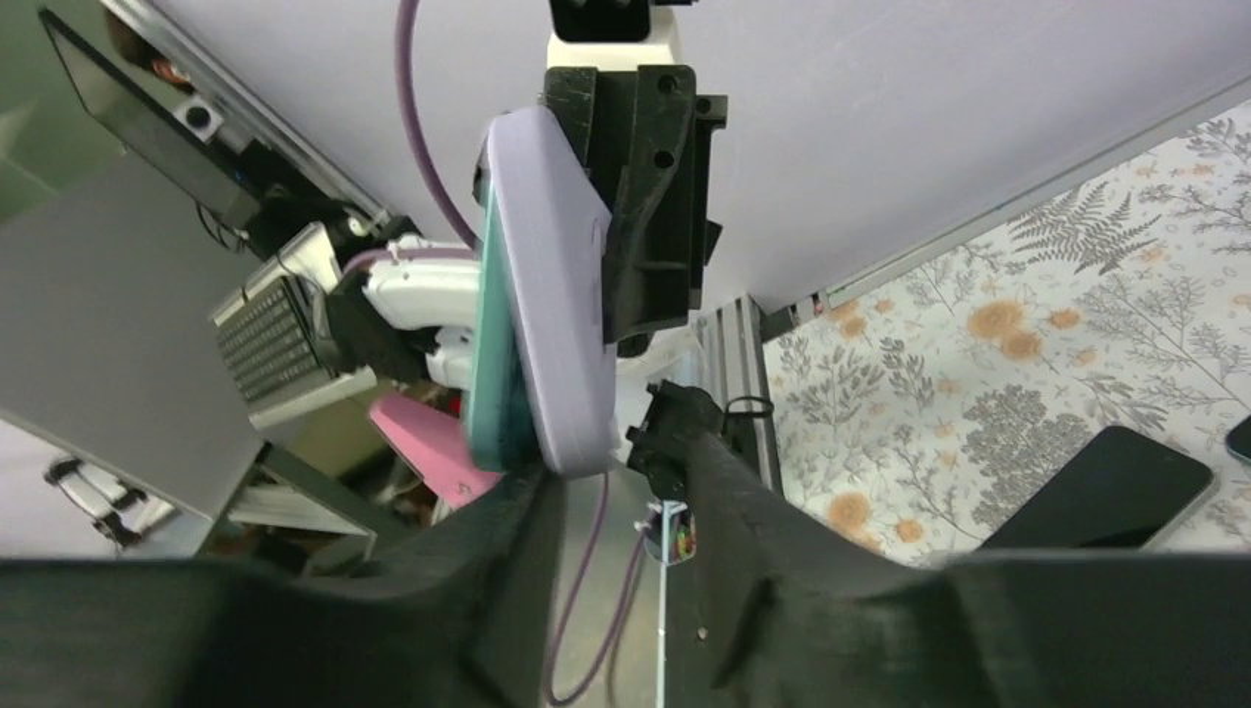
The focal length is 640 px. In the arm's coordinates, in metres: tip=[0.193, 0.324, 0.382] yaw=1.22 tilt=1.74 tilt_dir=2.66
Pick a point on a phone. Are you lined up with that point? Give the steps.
Phone: at (1104, 490)
Where the gripper would land if lowered straight down: (628, 439)
Offset right in the picture ~ 0.111 m
Offset up in the picture ~ 0.171 m (as if seen from straight overhead; perspective puts the point's pixel below the landing spot)
Picture right, in the arm's axes = (cos(yaw), sin(yaw)) = (cos(1.22), sin(1.22)) = (0.344, 0.939)
Picture up, in the arm's axes = (-sin(yaw), cos(yaw)) = (-0.939, 0.344)
Move = offset right * picture right + offset up * picture up = 0.111 * (0.344, 0.939) + 0.171 * (-0.939, 0.344) = (-0.122, 0.163) m
Goal = tip + move = (0.193, 0.324) + (-0.122, 0.163) = (0.071, 0.487) m
Length of the move = sqrt((-0.122)**2 + 0.163**2) = 0.204 m
Lined up (within 0.02 m)? 0.204 >= 0.02, so no
